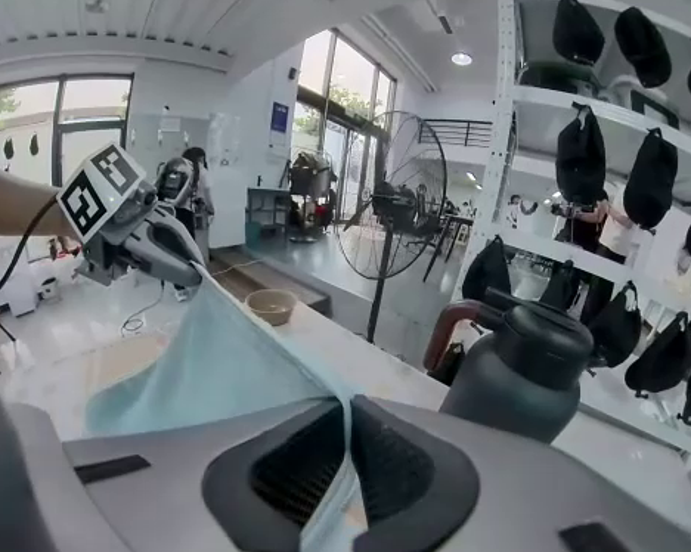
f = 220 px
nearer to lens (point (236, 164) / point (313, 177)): point (236, 164)
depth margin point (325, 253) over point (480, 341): 2.9 m
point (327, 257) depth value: 2.9 m
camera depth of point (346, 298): 1.9 m
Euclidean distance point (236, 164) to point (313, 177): 1.2 m
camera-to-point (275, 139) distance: 3.2 m
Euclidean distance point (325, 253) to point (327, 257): 0.2 m
